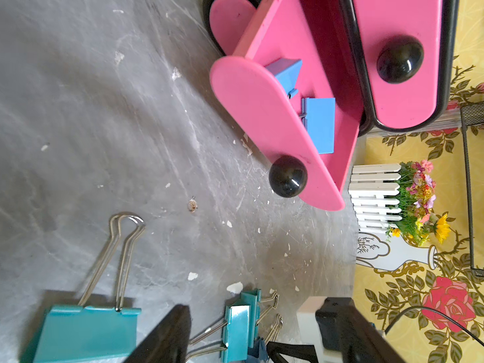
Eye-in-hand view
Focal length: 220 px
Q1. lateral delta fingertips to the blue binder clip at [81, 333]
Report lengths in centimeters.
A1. 9.9cm to the left

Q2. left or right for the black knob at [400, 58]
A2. right

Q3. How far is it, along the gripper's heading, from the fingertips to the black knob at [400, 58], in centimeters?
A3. 12.4cm

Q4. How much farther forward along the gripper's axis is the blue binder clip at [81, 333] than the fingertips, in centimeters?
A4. 1.4cm

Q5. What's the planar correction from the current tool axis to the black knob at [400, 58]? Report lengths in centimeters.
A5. 10.4cm to the right / 9.7cm up

